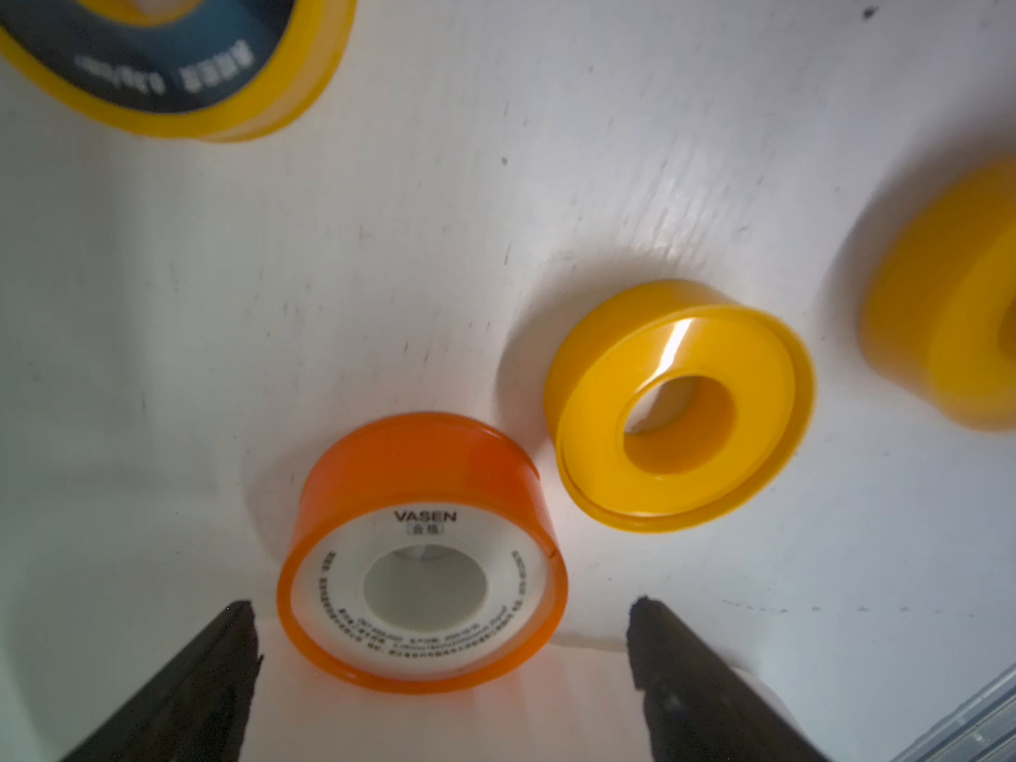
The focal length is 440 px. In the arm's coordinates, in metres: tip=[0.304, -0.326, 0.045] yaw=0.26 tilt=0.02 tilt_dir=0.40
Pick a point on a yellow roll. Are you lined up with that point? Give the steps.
Yellow roll: pixel (678, 403)
Spot straight below the gripper: (457, 553)
Gap right in the image ≈ 0.058 m
Gap up in the image ≈ 0.031 m
Image right, in the arm's axes = (cos(yaw), sin(yaw)) = (cos(0.26), sin(0.26)) = (0.966, 0.257)
Image up, in the arm's axes = (-sin(yaw), cos(yaw)) = (-0.257, 0.966)
Move = gap right × image right + gap up × image up = 0.058 × (0.966, 0.257) + 0.031 × (-0.257, 0.966) = (0.048, 0.045) m
Goal = tip + move = (0.304, -0.326) + (0.048, 0.045) = (0.352, -0.281) m
Distance to move = √(0.048² + 0.045²) = 0.066 m
Lined up (within 0.02 m)? 0.066 ≥ 0.02, so no
